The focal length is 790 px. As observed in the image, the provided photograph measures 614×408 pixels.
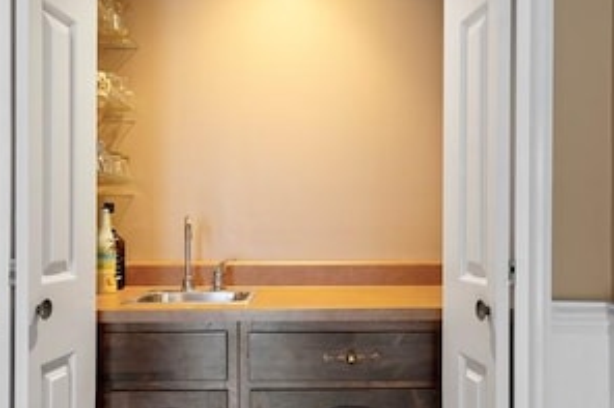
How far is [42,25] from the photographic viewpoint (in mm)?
1789

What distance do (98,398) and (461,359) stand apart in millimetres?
1003

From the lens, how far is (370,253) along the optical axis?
2.99 metres

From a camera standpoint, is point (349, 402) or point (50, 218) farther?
point (349, 402)

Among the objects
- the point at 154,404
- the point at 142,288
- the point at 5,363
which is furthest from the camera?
the point at 142,288

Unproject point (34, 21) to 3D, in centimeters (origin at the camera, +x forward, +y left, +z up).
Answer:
(171, 58, 39)

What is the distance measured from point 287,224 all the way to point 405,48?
799 millimetres

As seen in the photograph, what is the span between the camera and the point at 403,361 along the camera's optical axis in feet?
7.29

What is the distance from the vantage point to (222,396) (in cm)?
220

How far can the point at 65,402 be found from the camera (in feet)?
6.28

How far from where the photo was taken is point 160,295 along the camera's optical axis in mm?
2785

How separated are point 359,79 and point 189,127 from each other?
66 centimetres

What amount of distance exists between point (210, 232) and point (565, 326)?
1445mm

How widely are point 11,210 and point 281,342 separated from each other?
2.86ft

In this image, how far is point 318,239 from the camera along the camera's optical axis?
299cm

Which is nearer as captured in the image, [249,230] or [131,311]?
[131,311]

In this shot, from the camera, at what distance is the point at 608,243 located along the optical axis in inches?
77.7

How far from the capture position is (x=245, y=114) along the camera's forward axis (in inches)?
118

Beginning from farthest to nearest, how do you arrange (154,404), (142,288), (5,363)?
(142,288) → (154,404) → (5,363)

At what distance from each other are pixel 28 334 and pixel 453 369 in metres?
1.04

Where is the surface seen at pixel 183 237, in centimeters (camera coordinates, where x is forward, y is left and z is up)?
(296, 46, -13)

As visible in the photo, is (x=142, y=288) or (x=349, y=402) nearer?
(x=349, y=402)

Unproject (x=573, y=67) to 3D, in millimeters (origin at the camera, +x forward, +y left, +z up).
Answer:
(1988, -661, 338)
